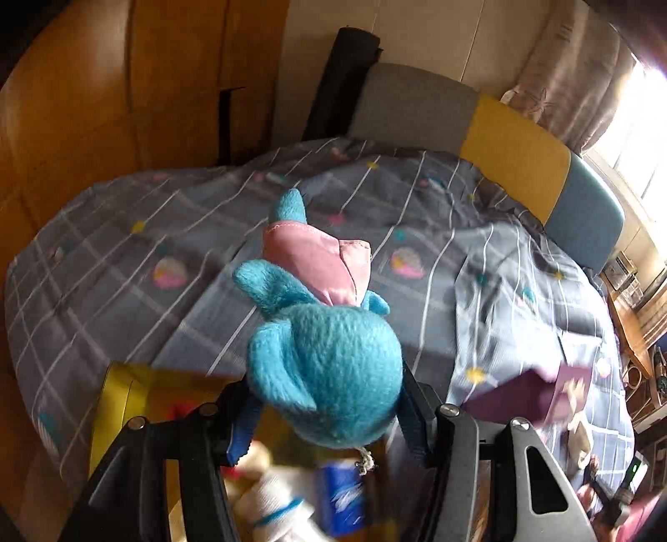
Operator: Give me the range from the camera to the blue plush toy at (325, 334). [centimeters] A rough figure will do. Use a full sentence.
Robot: The depth of the blue plush toy at (325, 334) is 8 centimeters.
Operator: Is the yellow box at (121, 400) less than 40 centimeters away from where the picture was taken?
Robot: yes
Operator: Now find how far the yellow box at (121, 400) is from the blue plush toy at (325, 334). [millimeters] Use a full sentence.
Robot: The distance from the blue plush toy at (325, 334) to the yellow box at (121, 400) is 274 millimeters.
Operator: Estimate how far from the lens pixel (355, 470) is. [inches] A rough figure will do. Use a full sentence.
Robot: The distance from the camera to pixel (355, 470) is 7 inches.
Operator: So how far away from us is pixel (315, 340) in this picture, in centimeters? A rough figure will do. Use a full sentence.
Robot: The range from the camera to pixel (315, 340) is 8 centimeters.
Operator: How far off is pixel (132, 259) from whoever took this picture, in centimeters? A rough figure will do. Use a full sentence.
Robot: The estimated depth of pixel (132, 259) from the camera is 33 centimeters.
